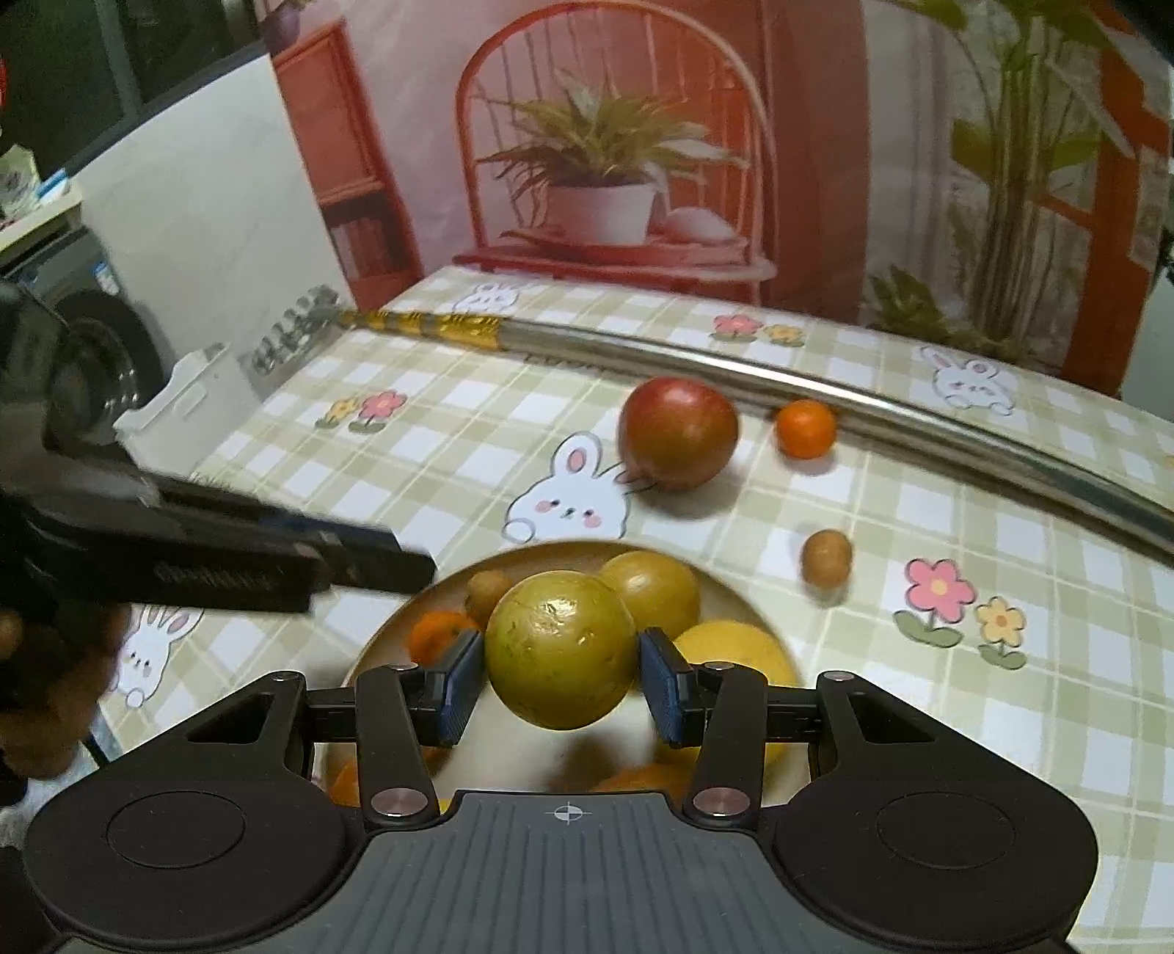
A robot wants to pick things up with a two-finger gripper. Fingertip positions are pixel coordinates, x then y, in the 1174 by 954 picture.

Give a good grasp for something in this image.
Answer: [[607, 429], [752, 454]]

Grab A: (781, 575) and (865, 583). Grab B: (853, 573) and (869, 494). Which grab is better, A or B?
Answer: A

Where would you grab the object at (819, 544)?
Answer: [[779, 557], [867, 585]]

